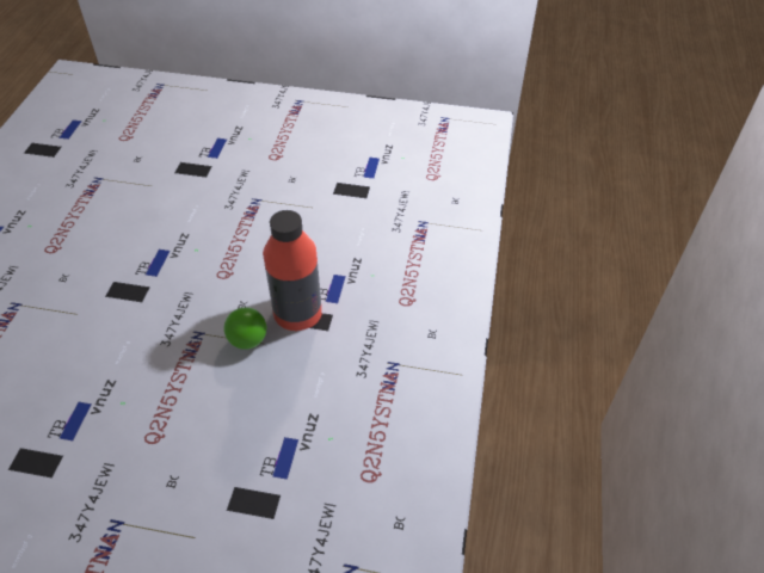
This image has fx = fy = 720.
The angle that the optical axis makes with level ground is 50°.
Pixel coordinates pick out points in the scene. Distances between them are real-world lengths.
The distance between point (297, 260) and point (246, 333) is 0.09 m.
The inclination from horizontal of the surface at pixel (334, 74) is 90°.
